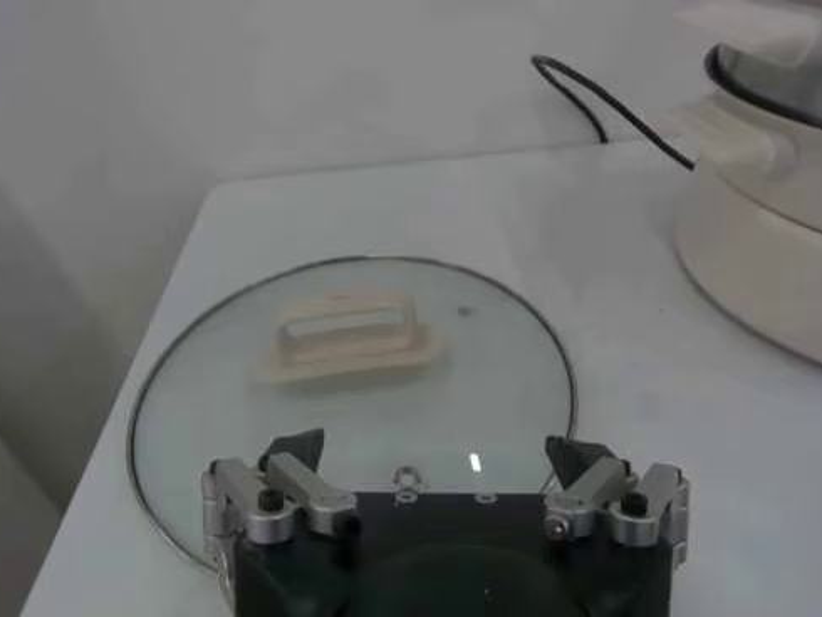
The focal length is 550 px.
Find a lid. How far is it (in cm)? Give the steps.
Pixel: (388, 349)
Opposite edges: (129, 442), (562, 347)
Size in pixels = √((562 − 129)² + (442 − 347)²) = 443 px
Physical size ≈ 28.0 cm
Depth = focal length × physical size ÷ size in pixels = 550 × 28.0 ÷ 443 = 34.8 cm
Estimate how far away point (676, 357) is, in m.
0.365
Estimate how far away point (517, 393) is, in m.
0.343
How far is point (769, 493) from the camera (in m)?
0.285
